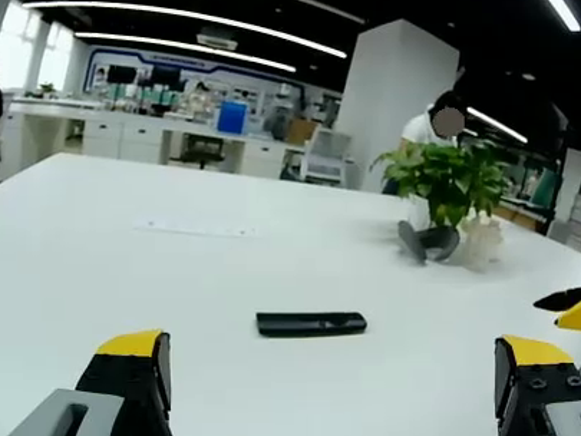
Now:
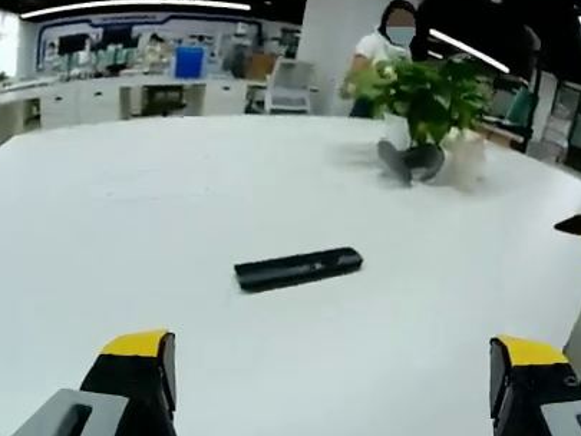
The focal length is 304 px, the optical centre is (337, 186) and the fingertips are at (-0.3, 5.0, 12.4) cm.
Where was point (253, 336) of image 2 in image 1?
[263, 372]
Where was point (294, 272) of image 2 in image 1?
[307, 326]
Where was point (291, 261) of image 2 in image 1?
[306, 317]
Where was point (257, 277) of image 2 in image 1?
[274, 326]
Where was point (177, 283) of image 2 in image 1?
[202, 319]
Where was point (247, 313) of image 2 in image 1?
[261, 355]
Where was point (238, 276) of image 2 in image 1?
[258, 322]
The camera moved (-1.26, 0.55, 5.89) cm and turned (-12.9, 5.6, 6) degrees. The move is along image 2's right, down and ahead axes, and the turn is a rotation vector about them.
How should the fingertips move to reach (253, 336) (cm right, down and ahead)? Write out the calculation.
In image 1: (263, 372)
Lens distortion: too large to triangulate
Depth ~ 23.9 cm
Right of the camera ~ -7.5 cm
Down from the camera ~ 13.3 cm
From the fingertips = (right, down, depth) - fingertips = (-7.5, 13.3, 23.9) - (-0.3, 5.0, 12.4) = (-7.2, 8.3, 11.5) cm
Would closing now pinch that exact spot? no
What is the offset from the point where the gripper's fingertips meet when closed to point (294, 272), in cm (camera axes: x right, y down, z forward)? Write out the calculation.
In image 1: (307, 326)
Lens distortion: too large to triangulate
Depth ~ 31.5 cm
Right of the camera ~ -4.6 cm
Down from the camera ~ 9.2 cm
From the fingertips = (right, down, depth) - fingertips = (-4.6, 9.2, 31.5) - (-0.3, 5.0, 12.4) = (-4.3, 4.2, 19.1) cm
Would closing now pinch that exact spot? no
